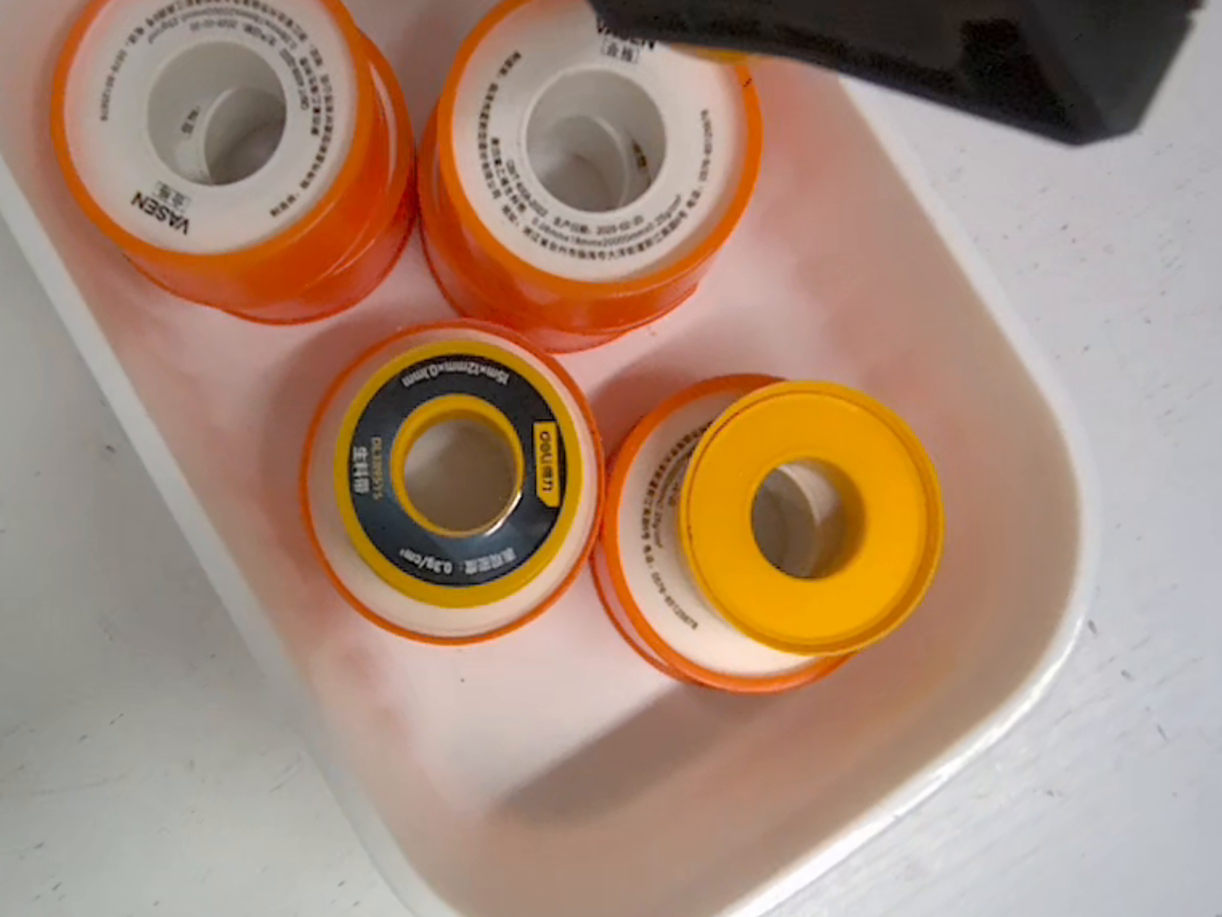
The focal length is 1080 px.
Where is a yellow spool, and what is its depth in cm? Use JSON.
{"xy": [810, 460], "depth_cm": 24.0}
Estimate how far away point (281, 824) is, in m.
0.270
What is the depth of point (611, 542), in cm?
25.1
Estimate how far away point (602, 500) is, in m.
0.252
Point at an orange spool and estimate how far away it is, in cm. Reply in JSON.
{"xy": [232, 111], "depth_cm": 25.0}
